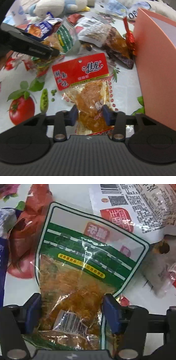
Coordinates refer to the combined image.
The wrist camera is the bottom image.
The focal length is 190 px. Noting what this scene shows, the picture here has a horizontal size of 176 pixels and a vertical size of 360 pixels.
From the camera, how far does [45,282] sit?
0.161 meters

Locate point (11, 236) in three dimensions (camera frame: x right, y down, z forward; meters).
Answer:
(-0.080, -0.036, 0.184)

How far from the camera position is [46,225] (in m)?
0.170

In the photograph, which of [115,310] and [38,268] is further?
[38,268]

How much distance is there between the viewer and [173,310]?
99 mm

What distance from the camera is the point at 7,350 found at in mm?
63

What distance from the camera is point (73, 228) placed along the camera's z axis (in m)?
0.167

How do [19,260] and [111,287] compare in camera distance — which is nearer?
[111,287]

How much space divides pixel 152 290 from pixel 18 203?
21.6cm

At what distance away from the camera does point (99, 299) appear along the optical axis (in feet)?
0.520

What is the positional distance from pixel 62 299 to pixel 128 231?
80 millimetres

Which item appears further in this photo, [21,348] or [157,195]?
[157,195]

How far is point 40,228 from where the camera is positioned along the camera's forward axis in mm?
196

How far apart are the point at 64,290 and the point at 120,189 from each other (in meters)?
0.121

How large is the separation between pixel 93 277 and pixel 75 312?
0.116 ft

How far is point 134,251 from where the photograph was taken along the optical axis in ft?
0.528

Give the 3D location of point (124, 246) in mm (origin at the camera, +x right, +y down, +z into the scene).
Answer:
(32, -22, 161)

